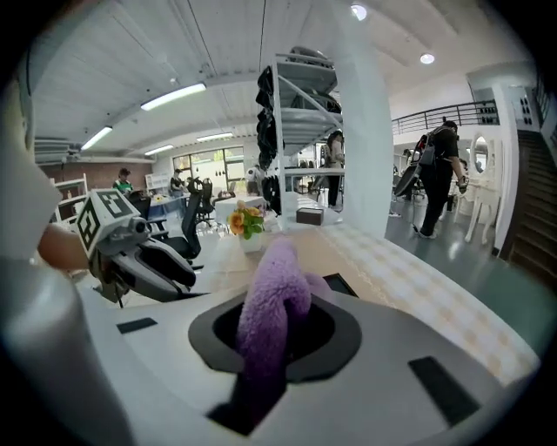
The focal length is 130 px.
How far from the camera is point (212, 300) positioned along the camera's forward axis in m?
0.07

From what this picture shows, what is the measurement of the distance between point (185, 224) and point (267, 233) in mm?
1014

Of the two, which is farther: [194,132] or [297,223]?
[194,132]

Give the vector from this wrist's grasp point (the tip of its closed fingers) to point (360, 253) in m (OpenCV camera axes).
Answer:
(0.245, 0.040, 0.243)

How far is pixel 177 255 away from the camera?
0.18 meters

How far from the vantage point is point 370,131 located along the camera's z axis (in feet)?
1.85

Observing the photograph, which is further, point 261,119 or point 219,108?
point 219,108

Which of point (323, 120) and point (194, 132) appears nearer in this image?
point (323, 120)

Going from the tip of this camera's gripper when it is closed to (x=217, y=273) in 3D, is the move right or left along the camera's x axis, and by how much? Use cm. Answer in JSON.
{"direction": "left", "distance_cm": 15.9}

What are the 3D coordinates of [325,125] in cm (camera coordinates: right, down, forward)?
(40.4, -86.8, 100.3)

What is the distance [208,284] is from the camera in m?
0.27

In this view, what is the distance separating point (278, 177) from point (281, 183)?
0.156 feet

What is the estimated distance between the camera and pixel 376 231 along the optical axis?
2.502 ft

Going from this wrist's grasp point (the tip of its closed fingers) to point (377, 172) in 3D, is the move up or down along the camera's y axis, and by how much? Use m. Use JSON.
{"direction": "up", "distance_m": 0.339}

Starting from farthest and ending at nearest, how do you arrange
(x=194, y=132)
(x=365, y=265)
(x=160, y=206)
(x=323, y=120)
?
(x=194, y=132), (x=160, y=206), (x=323, y=120), (x=365, y=265)

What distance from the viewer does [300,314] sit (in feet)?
0.22

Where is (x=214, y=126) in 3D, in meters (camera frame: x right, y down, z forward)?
(-1.895, -2.731, 3.061)

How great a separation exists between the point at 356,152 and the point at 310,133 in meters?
0.76

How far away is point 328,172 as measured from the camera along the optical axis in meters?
0.89

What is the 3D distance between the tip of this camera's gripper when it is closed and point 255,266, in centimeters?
24.5

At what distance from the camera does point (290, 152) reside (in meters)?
2.03

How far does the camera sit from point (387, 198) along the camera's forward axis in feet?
2.28

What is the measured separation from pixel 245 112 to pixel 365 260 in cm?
404.6

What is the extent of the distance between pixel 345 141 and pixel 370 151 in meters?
0.20

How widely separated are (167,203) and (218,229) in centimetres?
116.5

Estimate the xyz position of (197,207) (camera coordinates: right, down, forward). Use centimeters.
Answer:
(-71.8, -12.0, 101.8)

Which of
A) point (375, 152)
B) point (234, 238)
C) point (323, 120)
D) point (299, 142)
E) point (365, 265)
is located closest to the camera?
point (365, 265)
